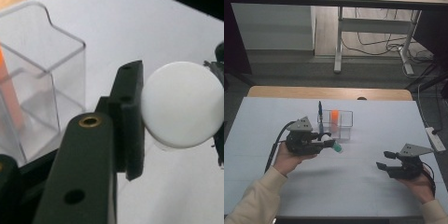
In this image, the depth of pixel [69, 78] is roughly 23 cm.
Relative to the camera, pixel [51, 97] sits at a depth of 22 cm.
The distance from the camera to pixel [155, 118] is 9 cm.
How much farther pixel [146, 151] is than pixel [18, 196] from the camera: 19 cm.
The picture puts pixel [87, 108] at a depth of 30 cm.
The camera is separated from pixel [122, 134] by 9 cm.
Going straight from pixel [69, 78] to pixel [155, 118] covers 15 cm.
